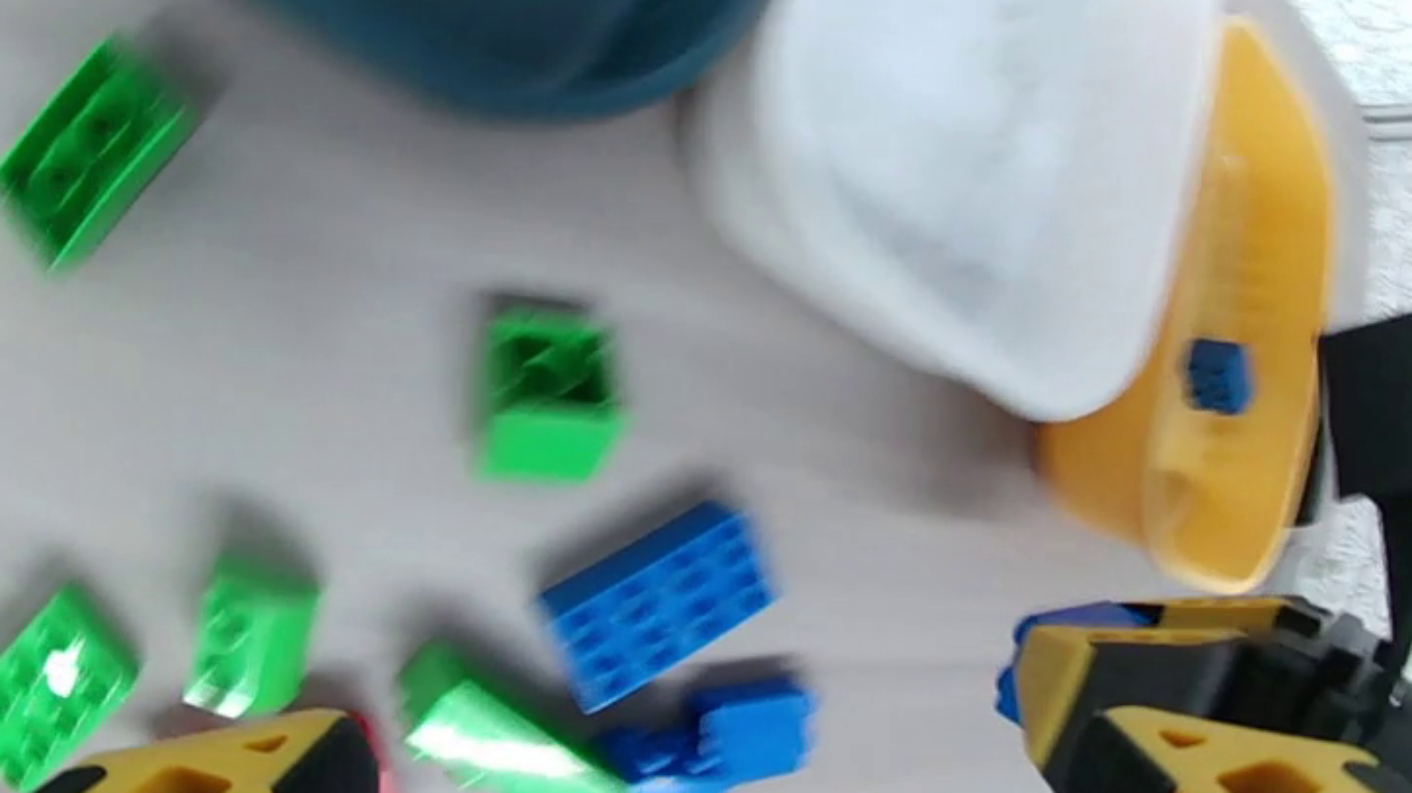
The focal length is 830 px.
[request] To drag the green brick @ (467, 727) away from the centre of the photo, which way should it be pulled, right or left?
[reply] left
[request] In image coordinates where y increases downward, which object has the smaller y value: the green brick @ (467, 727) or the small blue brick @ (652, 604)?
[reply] the small blue brick
